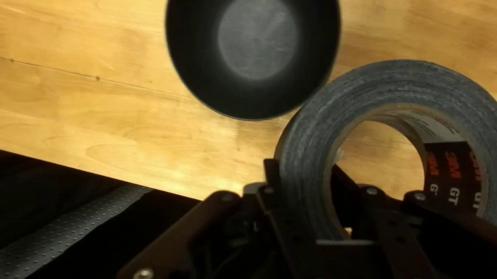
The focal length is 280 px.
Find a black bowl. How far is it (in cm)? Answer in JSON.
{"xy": [252, 47], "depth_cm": 33.7}
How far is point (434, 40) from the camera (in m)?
0.30
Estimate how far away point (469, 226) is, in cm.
10.3
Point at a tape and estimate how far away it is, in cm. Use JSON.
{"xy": [409, 94], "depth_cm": 14.0}
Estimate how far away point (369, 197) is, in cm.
12.3
